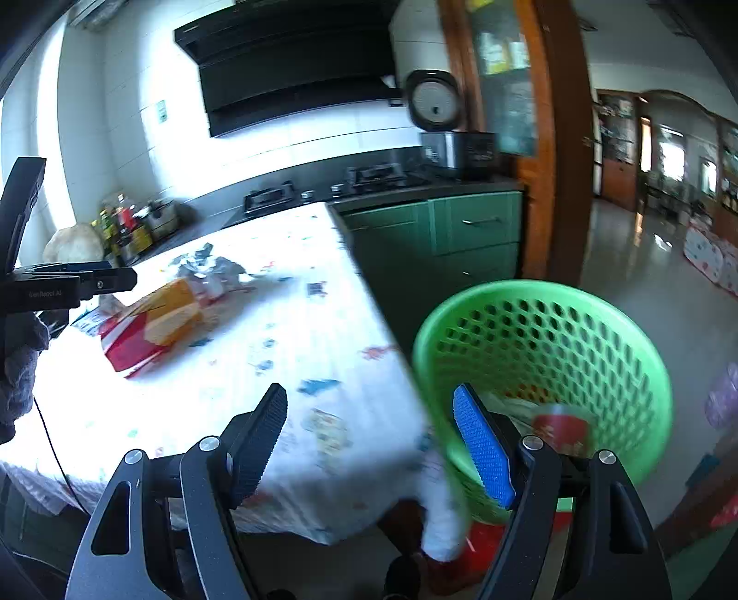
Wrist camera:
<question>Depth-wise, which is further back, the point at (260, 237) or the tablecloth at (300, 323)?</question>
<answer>The point at (260, 237) is deeper.</answer>
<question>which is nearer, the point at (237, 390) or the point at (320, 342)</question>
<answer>I'd say the point at (237, 390).</answer>
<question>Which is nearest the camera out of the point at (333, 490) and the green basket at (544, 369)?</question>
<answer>Looks like the point at (333, 490).</answer>
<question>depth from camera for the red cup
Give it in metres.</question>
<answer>I'd say 0.258 meters.</answer>
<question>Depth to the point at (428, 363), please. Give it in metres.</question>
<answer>The camera is 0.237 meters from the point at (428, 363).</answer>
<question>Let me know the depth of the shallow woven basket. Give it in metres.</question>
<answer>I can't tell, because I don't see any shallow woven basket.</answer>
